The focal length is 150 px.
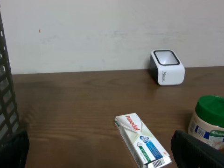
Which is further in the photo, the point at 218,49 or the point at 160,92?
the point at 218,49

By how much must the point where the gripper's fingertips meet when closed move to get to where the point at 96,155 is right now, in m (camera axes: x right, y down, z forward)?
(-0.020, 0.101, 0.187)

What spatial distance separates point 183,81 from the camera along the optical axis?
552mm

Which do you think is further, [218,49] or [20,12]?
[218,49]

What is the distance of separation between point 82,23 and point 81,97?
0.27 m

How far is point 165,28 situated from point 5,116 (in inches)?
22.46

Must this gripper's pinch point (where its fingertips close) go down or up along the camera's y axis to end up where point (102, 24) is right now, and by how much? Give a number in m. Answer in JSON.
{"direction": "up", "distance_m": 0.248}

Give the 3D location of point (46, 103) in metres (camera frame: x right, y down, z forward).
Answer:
(-0.190, 0.057, 0.423)

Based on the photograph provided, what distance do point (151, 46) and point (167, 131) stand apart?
0.37 metres

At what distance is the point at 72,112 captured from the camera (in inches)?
15.42

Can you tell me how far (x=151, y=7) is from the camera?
54.0 centimetres

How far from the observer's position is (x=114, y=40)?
0.58m

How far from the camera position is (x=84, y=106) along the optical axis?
41.7cm

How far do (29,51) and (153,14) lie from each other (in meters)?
0.49

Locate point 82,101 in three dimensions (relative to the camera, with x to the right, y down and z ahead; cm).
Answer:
(-8.8, 5.0, 44.0)

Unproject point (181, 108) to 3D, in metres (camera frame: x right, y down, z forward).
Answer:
(0.183, 0.066, 0.414)

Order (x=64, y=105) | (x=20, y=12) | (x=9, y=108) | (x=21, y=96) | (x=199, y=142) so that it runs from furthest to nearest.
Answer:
(x=20, y=12)
(x=21, y=96)
(x=64, y=105)
(x=9, y=108)
(x=199, y=142)

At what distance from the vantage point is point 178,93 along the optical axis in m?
0.48

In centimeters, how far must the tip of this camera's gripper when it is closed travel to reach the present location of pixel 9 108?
23.9

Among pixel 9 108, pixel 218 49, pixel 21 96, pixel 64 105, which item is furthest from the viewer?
pixel 218 49

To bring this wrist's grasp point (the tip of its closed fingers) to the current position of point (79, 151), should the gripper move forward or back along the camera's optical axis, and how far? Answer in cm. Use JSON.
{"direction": "forward", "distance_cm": 19.4}

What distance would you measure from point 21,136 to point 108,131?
0.27 metres

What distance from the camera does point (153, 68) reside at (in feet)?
1.81

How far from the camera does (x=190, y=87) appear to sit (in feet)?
1.68

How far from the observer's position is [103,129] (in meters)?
0.34

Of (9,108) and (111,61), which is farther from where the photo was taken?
(111,61)

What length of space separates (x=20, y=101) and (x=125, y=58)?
0.41 metres
